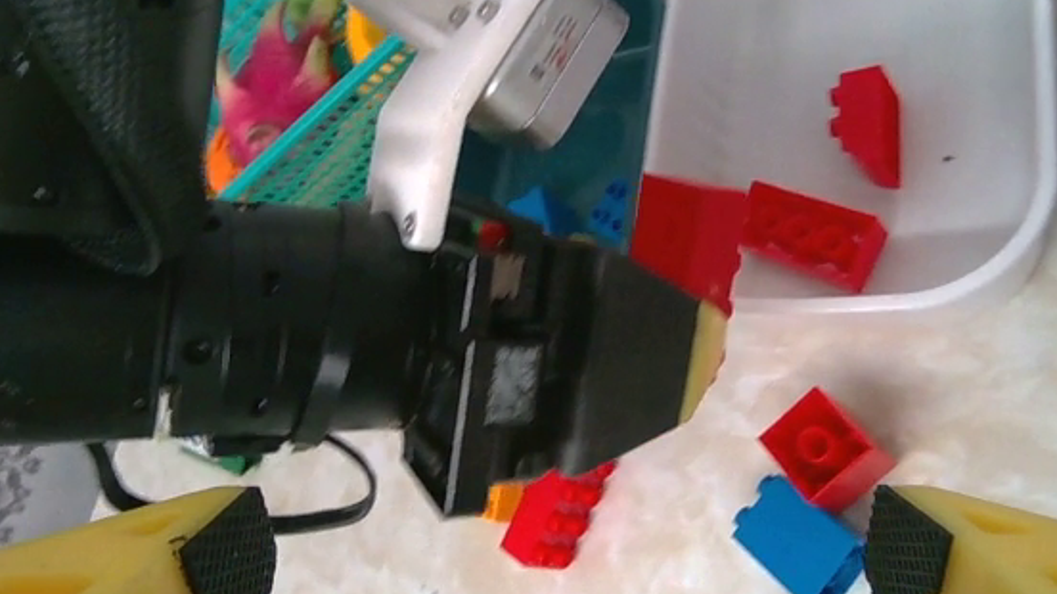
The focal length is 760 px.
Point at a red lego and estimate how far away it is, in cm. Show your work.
Position in the image: (832, 462)
Opposite edges: (793, 485), (855, 422)
Apparent span = √((855 − 793)² + (485 − 422)²) = 88 px
Physical span ≈ 3.4 cm
Distance from the camera = focal length × physical span / apparent span = 760 × 3.4 / 88 = 29.4 cm
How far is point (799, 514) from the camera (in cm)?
28.7
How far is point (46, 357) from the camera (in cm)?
14.2
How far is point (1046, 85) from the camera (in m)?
0.26
